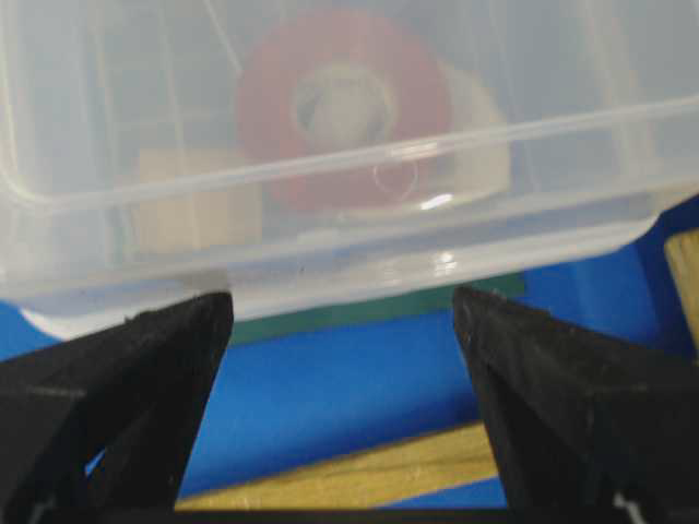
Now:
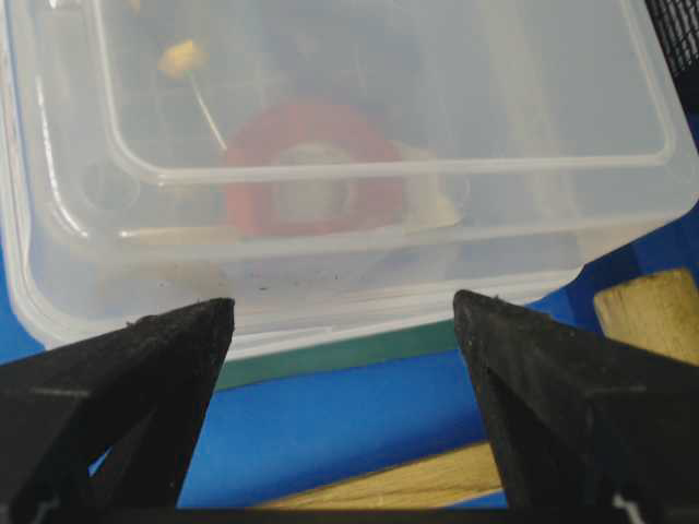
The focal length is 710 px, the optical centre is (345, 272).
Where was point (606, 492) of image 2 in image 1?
on the gripper
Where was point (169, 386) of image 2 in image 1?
on the gripper
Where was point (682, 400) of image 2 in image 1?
on the gripper
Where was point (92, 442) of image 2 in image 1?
on the gripper
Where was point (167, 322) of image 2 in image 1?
on the gripper
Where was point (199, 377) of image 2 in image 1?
on the gripper
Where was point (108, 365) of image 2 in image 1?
on the gripper
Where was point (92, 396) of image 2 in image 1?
on the gripper
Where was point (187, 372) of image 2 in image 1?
on the gripper
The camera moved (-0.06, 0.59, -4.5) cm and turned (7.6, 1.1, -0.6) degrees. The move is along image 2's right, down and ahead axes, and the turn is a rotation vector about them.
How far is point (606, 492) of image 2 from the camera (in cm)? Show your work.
In image 1: it moves with the camera, so can't triangulate
Estimated depth ≈ 8.5 cm
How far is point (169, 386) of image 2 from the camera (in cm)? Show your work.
In image 1: it moves with the camera, so can't triangulate
Estimated depth ≈ 11.9 cm
